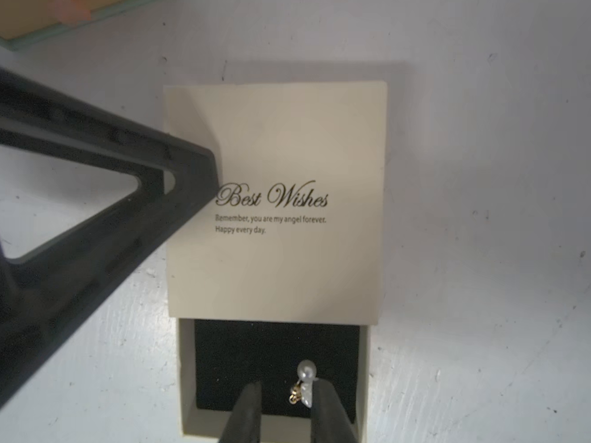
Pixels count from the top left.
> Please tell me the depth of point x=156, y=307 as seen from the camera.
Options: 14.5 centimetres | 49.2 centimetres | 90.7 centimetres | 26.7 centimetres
14.5 centimetres
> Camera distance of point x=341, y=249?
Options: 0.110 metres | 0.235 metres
0.110 metres
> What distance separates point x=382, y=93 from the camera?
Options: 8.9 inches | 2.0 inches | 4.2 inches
4.2 inches
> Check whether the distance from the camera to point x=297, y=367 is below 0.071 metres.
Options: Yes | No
No
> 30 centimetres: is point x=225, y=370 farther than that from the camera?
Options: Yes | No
No
